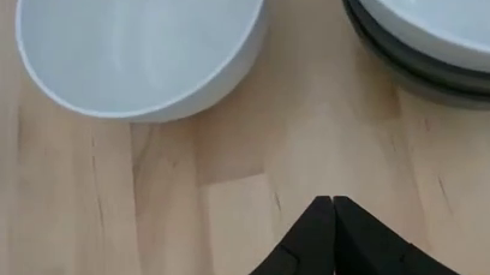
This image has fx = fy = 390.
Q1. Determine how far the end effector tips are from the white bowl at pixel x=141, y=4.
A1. My estimate: 22.9 centimeters.

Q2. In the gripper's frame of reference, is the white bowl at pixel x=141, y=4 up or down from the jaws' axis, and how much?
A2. Move the gripper 5.2 centimeters up.

